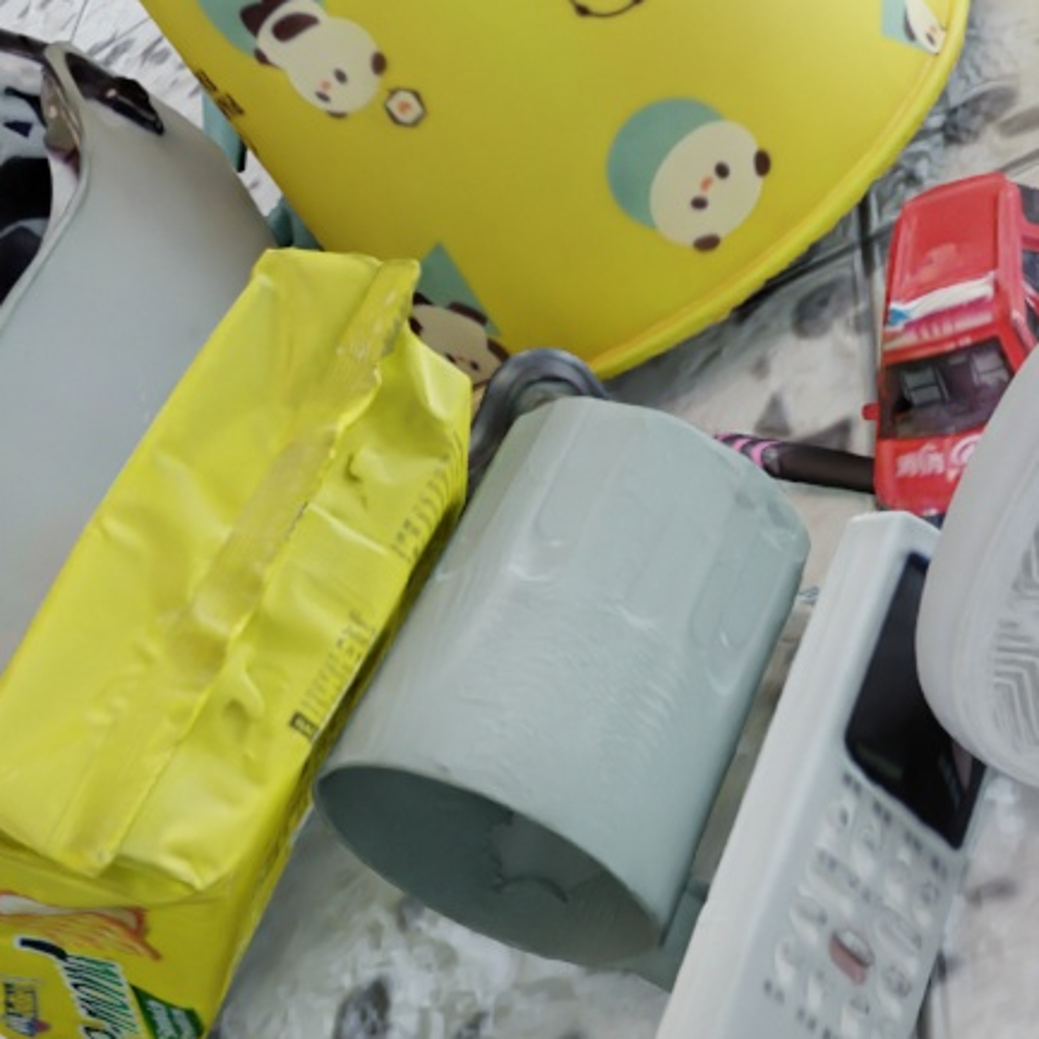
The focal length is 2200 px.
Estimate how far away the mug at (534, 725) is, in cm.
50.0
